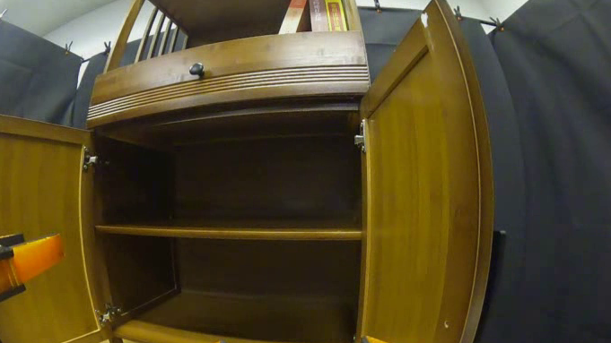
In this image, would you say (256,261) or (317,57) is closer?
(317,57)

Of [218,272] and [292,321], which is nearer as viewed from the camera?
[292,321]

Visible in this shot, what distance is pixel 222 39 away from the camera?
96.4 centimetres

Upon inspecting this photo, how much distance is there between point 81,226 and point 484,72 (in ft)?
4.695

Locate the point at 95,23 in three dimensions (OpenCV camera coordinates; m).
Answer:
(-1.272, -1.150, 1.219)

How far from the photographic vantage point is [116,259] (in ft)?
1.838

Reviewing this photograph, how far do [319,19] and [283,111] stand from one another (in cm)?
37.6

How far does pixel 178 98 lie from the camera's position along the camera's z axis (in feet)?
1.574

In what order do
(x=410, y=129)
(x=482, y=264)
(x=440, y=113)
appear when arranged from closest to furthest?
(x=482, y=264), (x=440, y=113), (x=410, y=129)

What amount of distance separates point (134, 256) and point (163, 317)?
206mm

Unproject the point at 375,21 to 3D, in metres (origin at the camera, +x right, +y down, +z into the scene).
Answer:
(0.311, -0.748, 1.068)

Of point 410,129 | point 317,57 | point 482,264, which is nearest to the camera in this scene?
point 482,264

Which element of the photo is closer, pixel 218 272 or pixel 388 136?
pixel 388 136

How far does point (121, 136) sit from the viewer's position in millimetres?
603

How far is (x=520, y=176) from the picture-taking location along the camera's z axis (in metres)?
0.854

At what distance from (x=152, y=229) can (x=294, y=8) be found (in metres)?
0.714

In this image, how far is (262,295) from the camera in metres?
0.818

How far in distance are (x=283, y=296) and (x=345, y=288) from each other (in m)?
0.197

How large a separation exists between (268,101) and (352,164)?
0.431 m

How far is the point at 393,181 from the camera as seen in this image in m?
0.309

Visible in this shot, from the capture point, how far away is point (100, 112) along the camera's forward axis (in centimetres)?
49.5

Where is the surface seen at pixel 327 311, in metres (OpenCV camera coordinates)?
(0.070, 0.439, 0.711)

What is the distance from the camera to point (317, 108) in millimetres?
477
